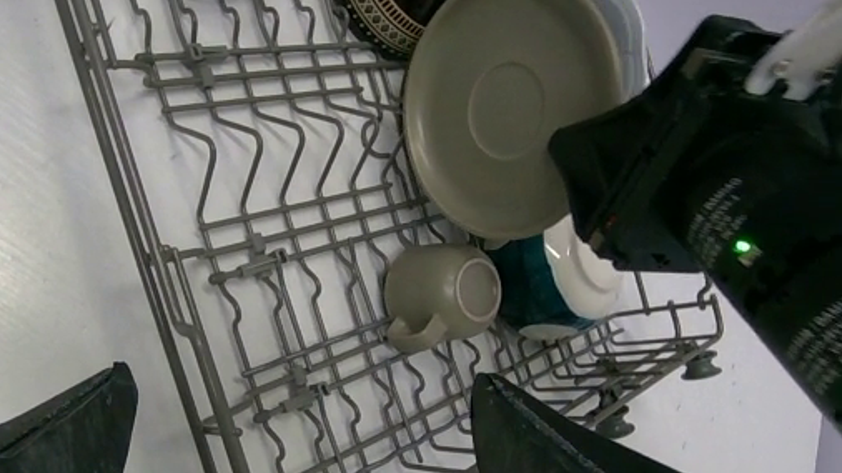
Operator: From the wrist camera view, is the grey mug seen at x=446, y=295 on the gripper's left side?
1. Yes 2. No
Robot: 2. No
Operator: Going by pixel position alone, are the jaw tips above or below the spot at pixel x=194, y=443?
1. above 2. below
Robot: 1. above
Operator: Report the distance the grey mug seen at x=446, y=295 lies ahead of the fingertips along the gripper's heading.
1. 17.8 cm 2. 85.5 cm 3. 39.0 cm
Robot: 1. 17.8 cm
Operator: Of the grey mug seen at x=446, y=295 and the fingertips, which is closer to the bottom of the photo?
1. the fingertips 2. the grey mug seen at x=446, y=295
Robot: 1. the fingertips
